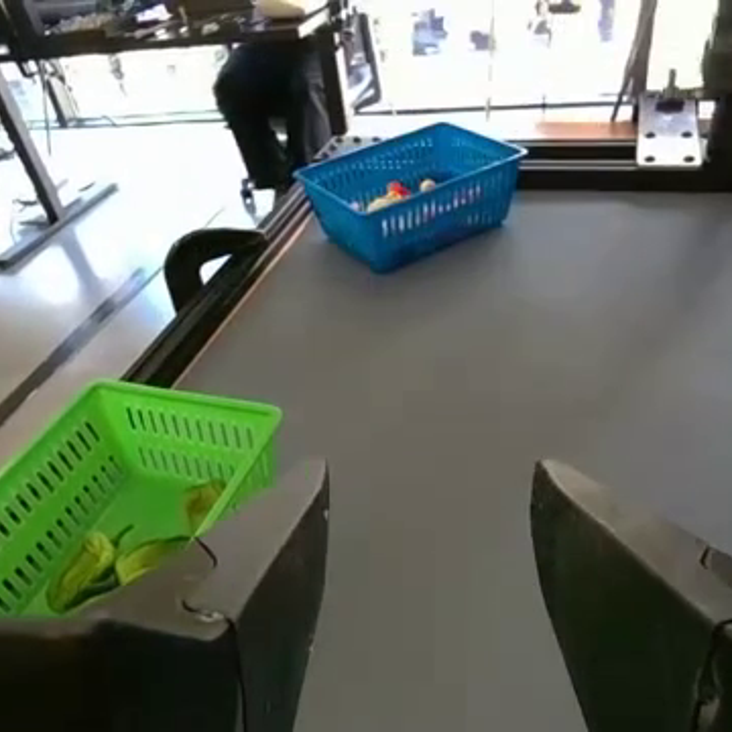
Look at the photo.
fingers to the green basket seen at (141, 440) forward along the tool axis:
0.22 m
lateral gap from the gripper to the green basket:
0.13 m to the left
